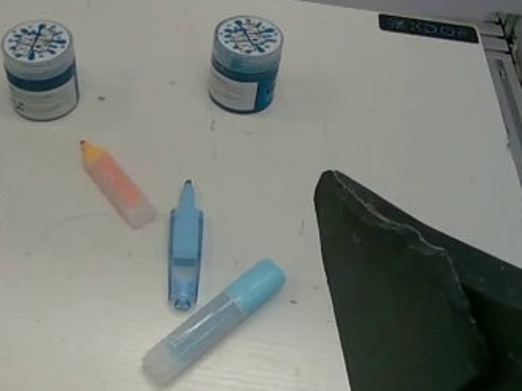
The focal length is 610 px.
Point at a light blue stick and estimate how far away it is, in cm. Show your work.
Position in the image: (214, 320)
Endpoints: (149, 377), (278, 267)
Size in pixels = √((278 − 149)² + (377 − 267)²) = 170 px
Physical size ≈ 11.9 cm
Depth = focal length × physical size ÷ size in pixels = 610 × 11.9 ÷ 170 = 42.7 cm
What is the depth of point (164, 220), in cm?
49.3
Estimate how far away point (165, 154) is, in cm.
54.3
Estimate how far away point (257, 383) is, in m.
0.40
